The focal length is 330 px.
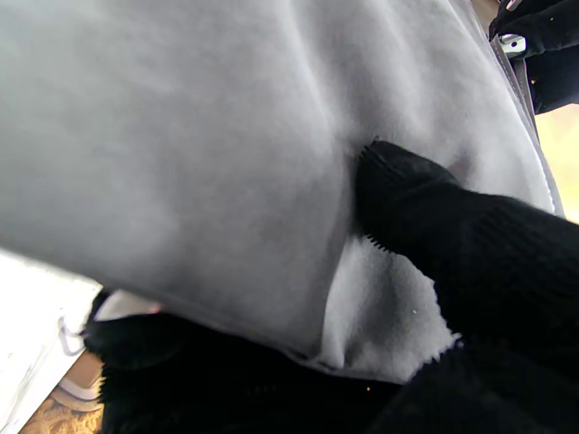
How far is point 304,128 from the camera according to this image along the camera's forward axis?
0.087 meters

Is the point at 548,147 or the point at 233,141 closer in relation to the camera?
the point at 233,141

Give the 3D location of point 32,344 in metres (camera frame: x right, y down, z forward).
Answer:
(-0.242, 0.121, 0.336)

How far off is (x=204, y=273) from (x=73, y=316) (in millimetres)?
389

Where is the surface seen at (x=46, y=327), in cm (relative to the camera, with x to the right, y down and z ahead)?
(-23.1, 10.6, 33.7)

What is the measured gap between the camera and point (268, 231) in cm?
7.9

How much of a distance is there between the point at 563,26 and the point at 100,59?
21.4cm

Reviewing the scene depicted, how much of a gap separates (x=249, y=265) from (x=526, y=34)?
20.6 cm

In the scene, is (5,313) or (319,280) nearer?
(319,280)

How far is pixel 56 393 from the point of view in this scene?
0.482 metres

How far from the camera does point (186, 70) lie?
7.6 centimetres

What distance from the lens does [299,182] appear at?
84 millimetres

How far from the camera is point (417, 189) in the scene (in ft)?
0.268

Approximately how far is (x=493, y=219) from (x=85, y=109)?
0.080 metres

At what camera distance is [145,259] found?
65mm

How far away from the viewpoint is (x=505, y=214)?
0.061m

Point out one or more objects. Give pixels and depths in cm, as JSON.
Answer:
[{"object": "felt", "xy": [179, 150], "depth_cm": 7.2}]

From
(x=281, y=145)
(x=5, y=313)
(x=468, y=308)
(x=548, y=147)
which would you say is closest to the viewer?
(x=468, y=308)
